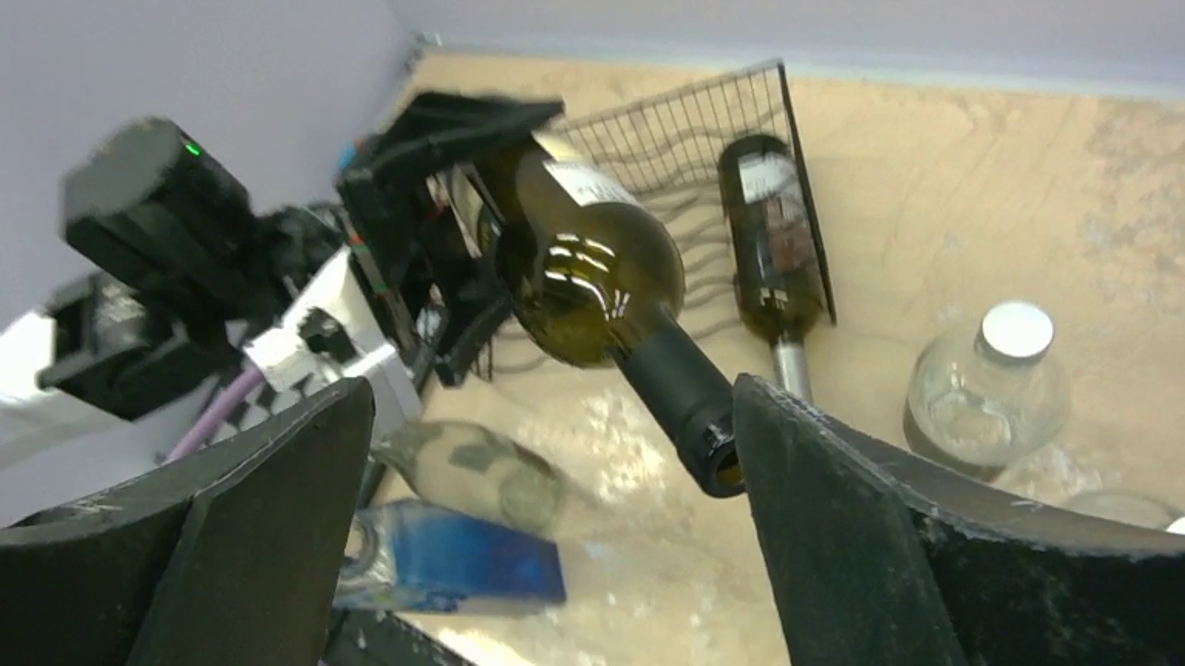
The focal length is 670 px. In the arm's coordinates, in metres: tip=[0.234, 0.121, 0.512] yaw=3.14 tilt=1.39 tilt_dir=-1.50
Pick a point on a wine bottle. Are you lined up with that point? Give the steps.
Wine bottle: at (584, 252)
Spot straight below the gripper: (795, 641)
Gap right in the picture ≈ -0.017 m
Gap up in the picture ≈ 0.104 m
Picture right, in the arm's axes = (cos(yaw), sin(yaw)) = (cos(3.14), sin(3.14)) = (-1.000, 0.002)
Picture up, in the arm's axes = (-sin(yaw), cos(yaw)) = (-0.002, -1.000)
Move = gap right · picture right + gap up · picture up = -0.017 · (-1.000, 0.002) + 0.104 · (-0.002, -1.000) = (0.017, -0.104) m
Goal = tip + move = (0.234, 0.121) + (0.017, -0.104) = (0.251, 0.017) m
Distance to move = √(0.017² + (-0.104)²) = 0.105 m
Lined up (within 0.02 m)? 0.105 ≥ 0.02, so no
